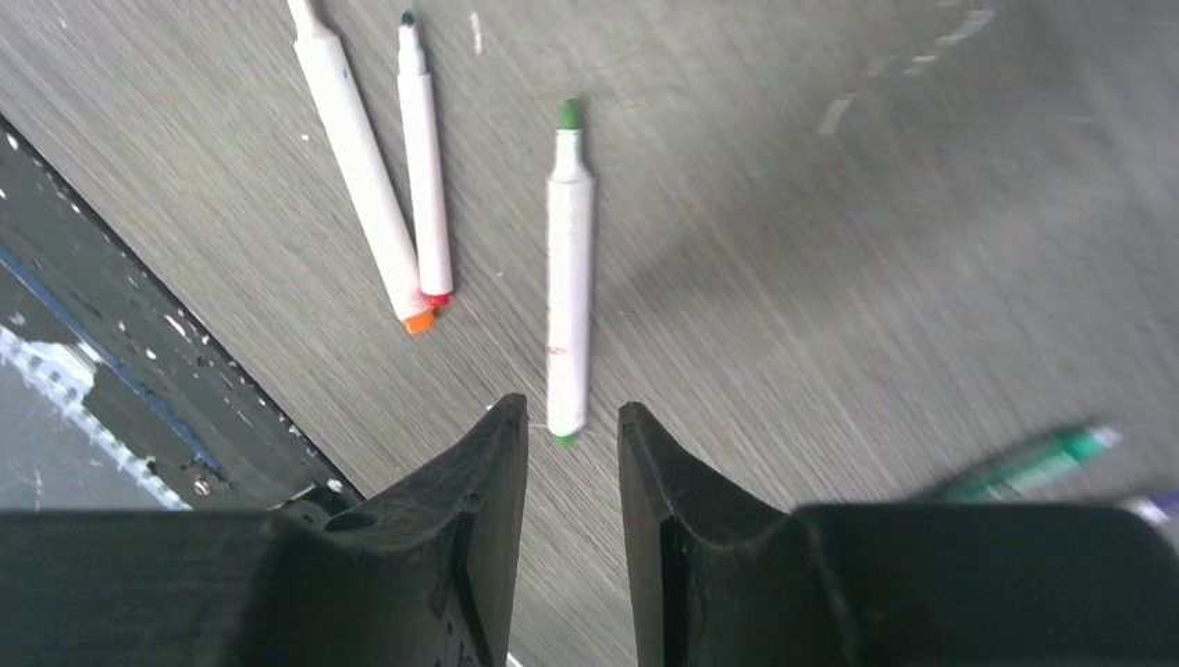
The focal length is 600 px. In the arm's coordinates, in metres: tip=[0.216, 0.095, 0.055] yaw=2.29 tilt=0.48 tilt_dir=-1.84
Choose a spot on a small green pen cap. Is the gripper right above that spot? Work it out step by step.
Small green pen cap: pixel (570, 114)
Going straight down, the gripper lands at: (615, 327)
Error right in the picture ≈ -0.012 m
Error up in the picture ≈ 0.065 m
Picture right, in the arm's axes = (cos(yaw), sin(yaw)) = (cos(2.29), sin(2.29)) = (-0.659, 0.752)
Picture up, in the arm's axes = (-sin(yaw), cos(yaw)) = (-0.752, -0.659)
Move = error right × picture right + error up × picture up = -0.012 × (-0.659, 0.752) + 0.065 × (-0.752, -0.659) = (-0.041, -0.052) m
Target = tip + move = (0.216, 0.095) + (-0.041, -0.052) = (0.175, 0.043) m
Length of the move = √((-0.041)² + (-0.052)²) = 0.066 m
Lined up (within 0.02 m)? 0.066 ≥ 0.02, so no
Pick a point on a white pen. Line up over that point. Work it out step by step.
White pen: pixel (317, 45)
Going straight down, the gripper lands at: (615, 327)
Error right in the picture ≈ -0.087 m
Error up in the picture ≈ 0.081 m
Picture right, in the arm's axes = (cos(yaw), sin(yaw)) = (cos(2.29), sin(2.29)) = (-0.659, 0.752)
Picture up, in the arm's axes = (-sin(yaw), cos(yaw)) = (-0.752, -0.659)
Move = error right × picture right + error up × picture up = -0.087 × (-0.659, 0.752) + 0.081 × (-0.752, -0.659) = (-0.004, -0.119) m
Target = tip + move = (0.216, 0.095) + (-0.004, -0.119) = (0.212, -0.024) m
Length of the move = √((-0.004)² + (-0.119)²) = 0.119 m
Lined up before the move (within 0.02 m)? 0.119 ≥ 0.02, so no
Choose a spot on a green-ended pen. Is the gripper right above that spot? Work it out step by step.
Green-ended pen: pixel (1058, 455)
Going straight down, the gripper lands at: (615, 327)
Error right in the picture ≈ 0.127 m
Error up in the picture ≈ -0.018 m
Picture right, in the arm's axes = (cos(yaw), sin(yaw)) = (cos(2.29), sin(2.29)) = (-0.659, 0.752)
Picture up, in the arm's axes = (-sin(yaw), cos(yaw)) = (-0.752, -0.659)
Move = error right × picture right + error up × picture up = 0.127 × (-0.659, 0.752) + (-0.018) × (-0.752, -0.659) = (-0.070, 0.107) m
Target = tip + move = (0.216, 0.095) + (-0.070, 0.107) = (0.146, 0.202) m
Length of the move = √((-0.070)² + 0.107²) = 0.128 m
Lined up (within 0.02 m)? 0.128 ≥ 0.02, so no
